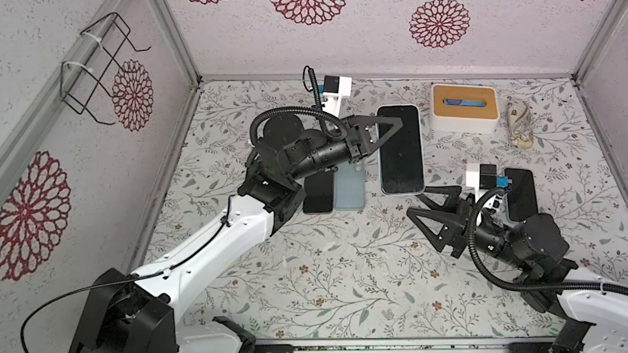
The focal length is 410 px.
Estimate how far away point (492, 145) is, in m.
1.087
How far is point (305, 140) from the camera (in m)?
0.585
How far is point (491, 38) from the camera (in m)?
1.187
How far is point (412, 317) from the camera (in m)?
0.817
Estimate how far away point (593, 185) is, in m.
1.008
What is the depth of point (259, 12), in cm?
110.1
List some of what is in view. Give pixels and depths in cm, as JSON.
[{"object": "map print glasses case", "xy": [519, 117], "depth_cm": 110.4}, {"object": "white tissue box wooden lid", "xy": [457, 108], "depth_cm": 112.4}]
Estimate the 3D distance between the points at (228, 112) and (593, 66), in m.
1.079
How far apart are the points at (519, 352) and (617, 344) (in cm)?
21.8
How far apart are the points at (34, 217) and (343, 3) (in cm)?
79.4
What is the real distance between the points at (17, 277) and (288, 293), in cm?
45.3
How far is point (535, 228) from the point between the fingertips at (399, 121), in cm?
26.1
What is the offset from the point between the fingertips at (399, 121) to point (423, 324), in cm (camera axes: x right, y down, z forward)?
5.7, 40.4, 12.8
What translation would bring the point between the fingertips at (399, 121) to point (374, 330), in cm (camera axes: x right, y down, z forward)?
-4.0, 41.2, 11.9
